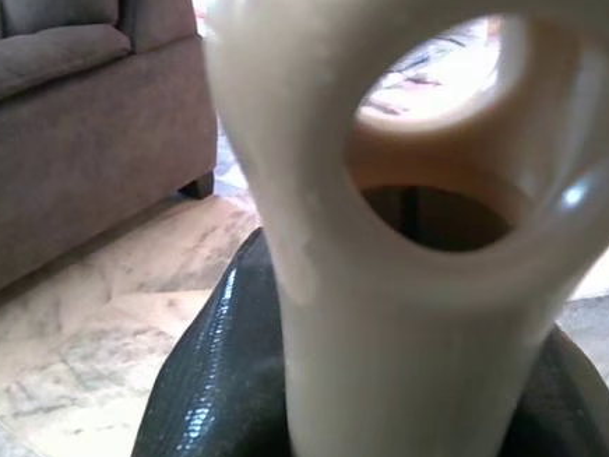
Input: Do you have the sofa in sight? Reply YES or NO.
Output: YES
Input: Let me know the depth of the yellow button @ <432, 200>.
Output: no yellow button in this image
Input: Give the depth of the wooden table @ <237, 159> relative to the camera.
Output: no wooden table visible
